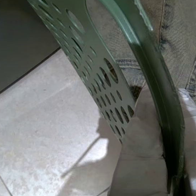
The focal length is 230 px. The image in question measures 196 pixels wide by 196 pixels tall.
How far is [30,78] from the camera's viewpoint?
0.80 m

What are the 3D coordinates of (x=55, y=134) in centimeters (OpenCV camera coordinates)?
(-12.7, 11.6, 75.6)

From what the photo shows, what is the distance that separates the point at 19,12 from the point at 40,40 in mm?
142

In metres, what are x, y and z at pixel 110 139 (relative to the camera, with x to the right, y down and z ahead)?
(0.041, 0.129, 0.734)

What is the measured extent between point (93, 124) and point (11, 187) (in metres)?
0.30

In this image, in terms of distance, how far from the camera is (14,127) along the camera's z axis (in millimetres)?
772

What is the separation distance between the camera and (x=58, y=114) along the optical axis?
768 mm

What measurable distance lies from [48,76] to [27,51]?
0.10 m

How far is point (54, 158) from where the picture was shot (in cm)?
74.2

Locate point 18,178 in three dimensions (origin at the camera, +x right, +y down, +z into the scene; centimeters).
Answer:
(-23.1, 24.0, 74.2)

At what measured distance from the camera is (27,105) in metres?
0.78

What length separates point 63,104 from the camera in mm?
772

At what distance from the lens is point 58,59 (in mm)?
804

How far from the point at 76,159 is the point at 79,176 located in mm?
52

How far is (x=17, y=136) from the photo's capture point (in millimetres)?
766

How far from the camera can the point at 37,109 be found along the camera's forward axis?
0.78 m

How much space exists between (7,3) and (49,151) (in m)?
0.42

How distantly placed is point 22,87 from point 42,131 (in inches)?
6.15
